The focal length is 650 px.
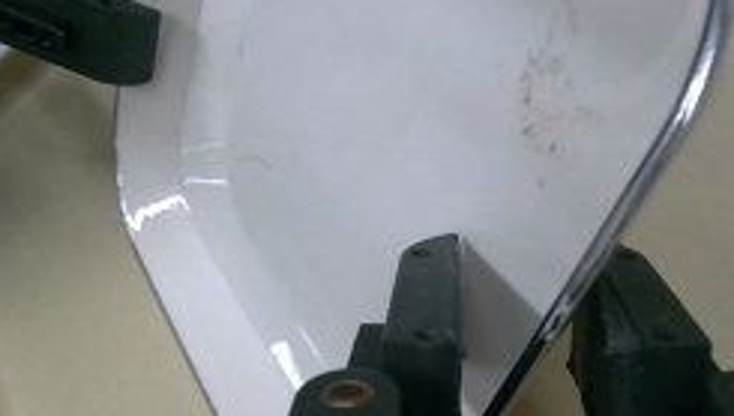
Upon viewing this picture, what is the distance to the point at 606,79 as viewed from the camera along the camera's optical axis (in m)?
0.083

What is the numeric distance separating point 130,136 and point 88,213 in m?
0.042

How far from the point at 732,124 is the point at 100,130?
0.205 m

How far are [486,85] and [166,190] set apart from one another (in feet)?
0.415

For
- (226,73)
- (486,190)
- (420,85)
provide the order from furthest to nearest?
(226,73)
(420,85)
(486,190)

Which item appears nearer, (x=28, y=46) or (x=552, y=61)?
(x=552, y=61)

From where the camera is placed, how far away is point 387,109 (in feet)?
0.437

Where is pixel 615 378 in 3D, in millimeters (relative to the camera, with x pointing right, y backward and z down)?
(29, -71, 20)

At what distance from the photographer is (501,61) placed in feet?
0.326

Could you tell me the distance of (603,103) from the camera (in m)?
0.082

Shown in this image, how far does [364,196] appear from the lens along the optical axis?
140mm

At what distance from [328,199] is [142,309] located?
79 mm

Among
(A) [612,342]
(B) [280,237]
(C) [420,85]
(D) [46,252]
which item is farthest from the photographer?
(D) [46,252]

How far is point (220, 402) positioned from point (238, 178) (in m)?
0.061

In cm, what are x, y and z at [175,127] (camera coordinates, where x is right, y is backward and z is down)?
(-5.5, -20.3, -2.3)

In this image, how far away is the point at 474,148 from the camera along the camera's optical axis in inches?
4.07

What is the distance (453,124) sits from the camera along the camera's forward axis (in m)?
0.111

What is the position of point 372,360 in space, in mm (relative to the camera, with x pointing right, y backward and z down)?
(1, -79, 19)

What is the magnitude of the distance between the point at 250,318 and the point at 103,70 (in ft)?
0.241

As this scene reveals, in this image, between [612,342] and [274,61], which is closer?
[612,342]

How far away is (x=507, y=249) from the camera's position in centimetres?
9.2

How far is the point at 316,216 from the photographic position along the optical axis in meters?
0.158

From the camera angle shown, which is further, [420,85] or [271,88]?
[271,88]
